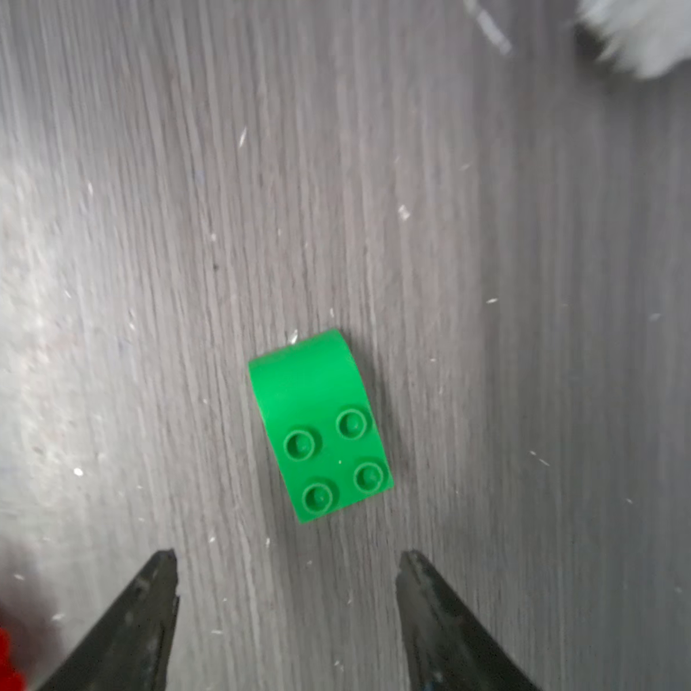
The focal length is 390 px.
Estimate the vertical offset, in the end effector's frame, from the end-effector axis to the green lego brick at <306, 380>. A rough figure will do. Tell me briefly.
3 cm up in the wrist view.

Along the viewing direction, how far away is the green lego brick at <306, 380>? A rough figure will do. Tell me briefly.
11 cm.

